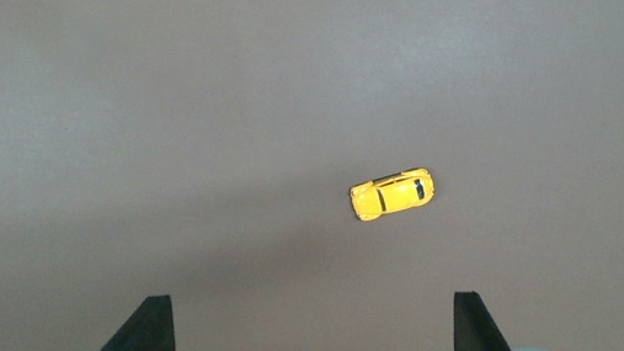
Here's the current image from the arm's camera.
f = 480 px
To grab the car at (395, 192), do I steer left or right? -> Right.
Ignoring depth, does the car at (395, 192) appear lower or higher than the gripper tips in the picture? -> Higher.
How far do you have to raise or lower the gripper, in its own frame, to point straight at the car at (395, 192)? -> 7.5cm down.
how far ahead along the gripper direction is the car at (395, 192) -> 43.4cm.
